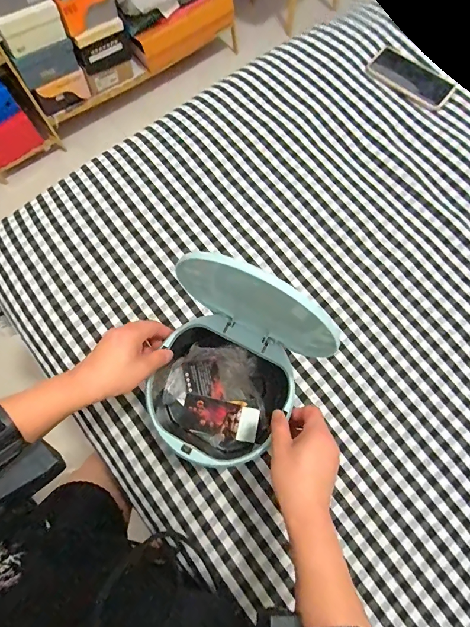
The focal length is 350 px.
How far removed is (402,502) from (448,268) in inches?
14.85

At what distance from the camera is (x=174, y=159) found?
2.068 ft

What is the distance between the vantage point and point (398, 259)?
0.584 meters

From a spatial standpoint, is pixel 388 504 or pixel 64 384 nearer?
pixel 64 384

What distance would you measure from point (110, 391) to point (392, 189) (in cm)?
58.1

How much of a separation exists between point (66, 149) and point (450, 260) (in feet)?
5.265

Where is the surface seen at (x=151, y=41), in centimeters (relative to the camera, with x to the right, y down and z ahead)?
(-34.5, -112.7, 144.5)

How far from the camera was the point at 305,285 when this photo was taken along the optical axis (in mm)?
571

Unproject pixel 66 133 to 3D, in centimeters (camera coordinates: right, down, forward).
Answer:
(-72.3, -77.4, 149.6)

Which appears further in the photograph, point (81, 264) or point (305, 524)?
point (81, 264)

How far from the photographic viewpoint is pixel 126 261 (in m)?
0.573

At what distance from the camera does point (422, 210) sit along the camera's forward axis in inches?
24.06

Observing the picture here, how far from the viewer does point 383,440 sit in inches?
20.23

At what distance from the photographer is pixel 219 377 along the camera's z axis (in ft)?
1.654

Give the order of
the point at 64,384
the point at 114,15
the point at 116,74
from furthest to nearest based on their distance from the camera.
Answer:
1. the point at 116,74
2. the point at 114,15
3. the point at 64,384

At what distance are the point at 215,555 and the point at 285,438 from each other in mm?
232

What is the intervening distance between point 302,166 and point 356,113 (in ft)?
0.540

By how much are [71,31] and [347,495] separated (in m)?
1.642

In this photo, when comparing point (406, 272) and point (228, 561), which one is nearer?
point (228, 561)

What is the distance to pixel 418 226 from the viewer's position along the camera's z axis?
0.603 meters

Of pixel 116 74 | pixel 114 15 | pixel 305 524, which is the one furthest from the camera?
pixel 116 74

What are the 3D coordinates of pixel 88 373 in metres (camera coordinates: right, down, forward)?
(-0.156, 0.063, 0.371)

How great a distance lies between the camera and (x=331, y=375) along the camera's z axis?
0.540m
